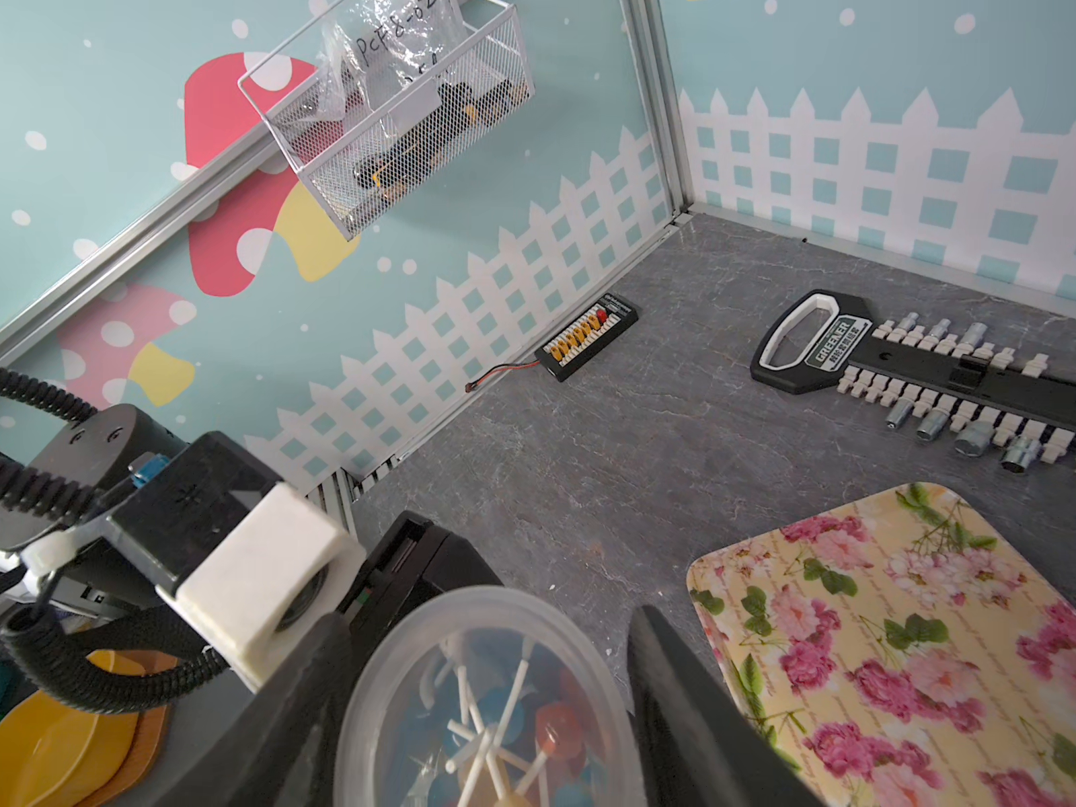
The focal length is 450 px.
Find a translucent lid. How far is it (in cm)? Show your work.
Pixel: (477, 629)
Opposite edges: (351, 695), (620, 695)
Span in the image = 620 − 351 = 269 px
True span ≈ 5.2 cm
Distance = focal length × true span ÷ span in the image = 450 × 5.2 ÷ 269 = 8.7 cm
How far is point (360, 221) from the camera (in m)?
0.473
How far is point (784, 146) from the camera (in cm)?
59.1
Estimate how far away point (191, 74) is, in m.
0.477
